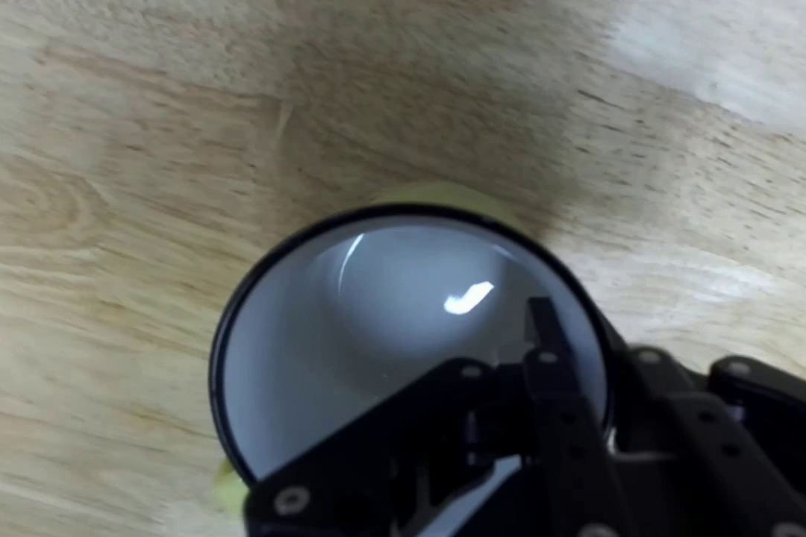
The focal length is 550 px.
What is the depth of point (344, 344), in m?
0.199
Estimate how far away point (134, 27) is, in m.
0.190
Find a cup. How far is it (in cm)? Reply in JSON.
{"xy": [393, 289], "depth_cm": 20.6}
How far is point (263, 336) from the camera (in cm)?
15.5
